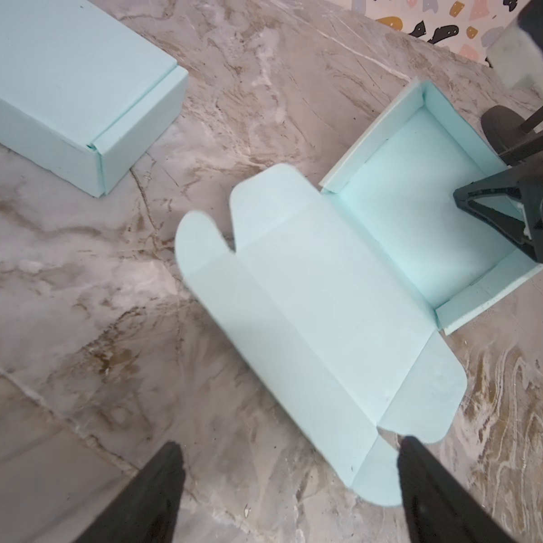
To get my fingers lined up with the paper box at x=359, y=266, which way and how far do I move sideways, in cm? It's 6.1 cm to the right.
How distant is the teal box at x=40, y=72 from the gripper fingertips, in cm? That's about 24.6 cm.
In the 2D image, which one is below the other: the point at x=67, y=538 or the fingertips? The point at x=67, y=538 appears below the fingertips in the 2D image.
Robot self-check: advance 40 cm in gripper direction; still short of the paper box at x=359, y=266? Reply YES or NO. NO
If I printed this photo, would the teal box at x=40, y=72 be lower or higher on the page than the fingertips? In the photo, the teal box at x=40, y=72 appears higher than the fingertips.
